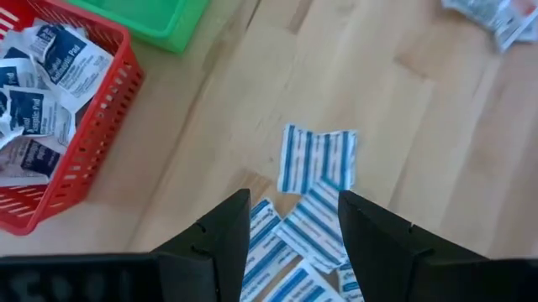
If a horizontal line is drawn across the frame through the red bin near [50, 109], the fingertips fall below it.
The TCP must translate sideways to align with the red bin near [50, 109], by 163mm left.
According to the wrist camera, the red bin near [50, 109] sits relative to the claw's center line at 20mm up.
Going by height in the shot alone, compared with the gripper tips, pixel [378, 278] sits lower.
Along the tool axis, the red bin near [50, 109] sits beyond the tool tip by 88mm.
